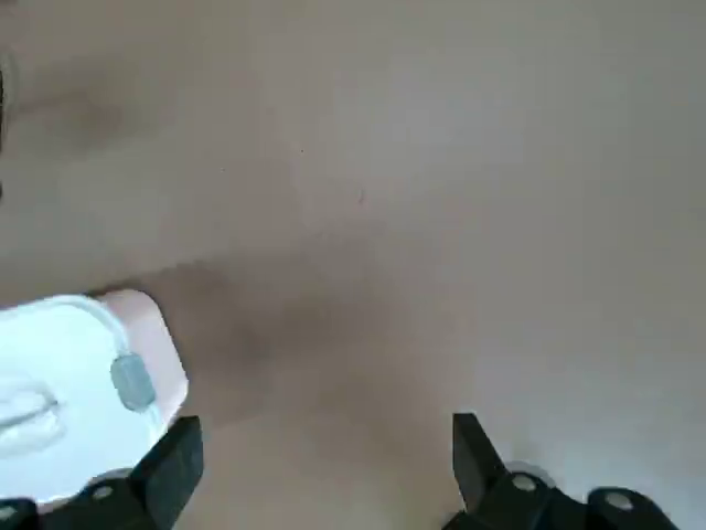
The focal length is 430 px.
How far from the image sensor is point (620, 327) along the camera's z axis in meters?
0.605

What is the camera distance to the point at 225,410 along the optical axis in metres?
0.657

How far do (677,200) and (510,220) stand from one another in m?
0.222

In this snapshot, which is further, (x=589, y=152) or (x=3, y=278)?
(x=3, y=278)

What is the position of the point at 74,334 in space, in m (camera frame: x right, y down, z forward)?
(-0.313, 0.075, 0.474)

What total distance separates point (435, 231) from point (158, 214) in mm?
388

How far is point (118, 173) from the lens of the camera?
0.589 m

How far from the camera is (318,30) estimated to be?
1.777 ft

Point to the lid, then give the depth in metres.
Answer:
(49,371), 0.485 metres

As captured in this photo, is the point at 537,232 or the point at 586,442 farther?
the point at 586,442

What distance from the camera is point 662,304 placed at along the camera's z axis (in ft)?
1.955

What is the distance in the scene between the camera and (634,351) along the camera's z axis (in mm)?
612

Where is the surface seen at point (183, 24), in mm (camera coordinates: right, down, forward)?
(-221, -313, 547)

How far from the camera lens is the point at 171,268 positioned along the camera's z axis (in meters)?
0.614

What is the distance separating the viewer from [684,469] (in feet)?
2.125

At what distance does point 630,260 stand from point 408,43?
0.418m

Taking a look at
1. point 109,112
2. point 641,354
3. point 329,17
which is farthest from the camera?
point 641,354

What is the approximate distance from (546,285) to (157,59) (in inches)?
23.95
